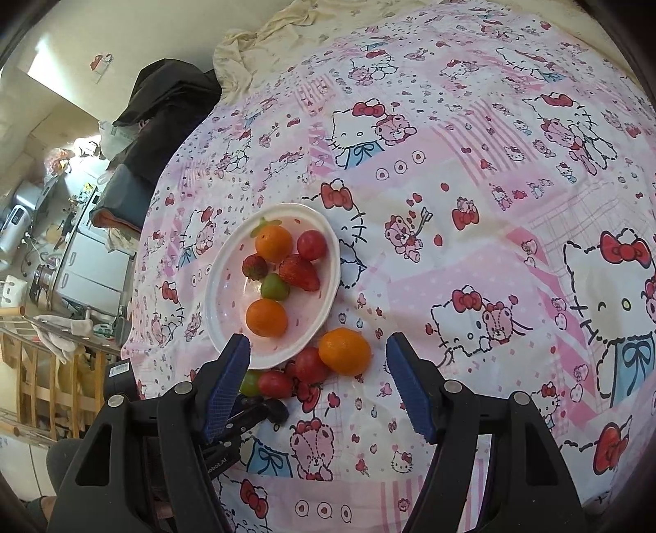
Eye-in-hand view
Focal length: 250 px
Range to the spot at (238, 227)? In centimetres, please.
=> Around 33.5 centimetres.
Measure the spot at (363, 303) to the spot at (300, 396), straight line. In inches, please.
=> Around 4.3 inches.
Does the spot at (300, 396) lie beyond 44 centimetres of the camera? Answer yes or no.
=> no
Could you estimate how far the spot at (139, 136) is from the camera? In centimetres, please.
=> Depth: 60.3 centimetres.
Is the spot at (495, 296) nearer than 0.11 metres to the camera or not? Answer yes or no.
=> no
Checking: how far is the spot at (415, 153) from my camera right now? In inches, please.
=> It's 9.2 inches away.
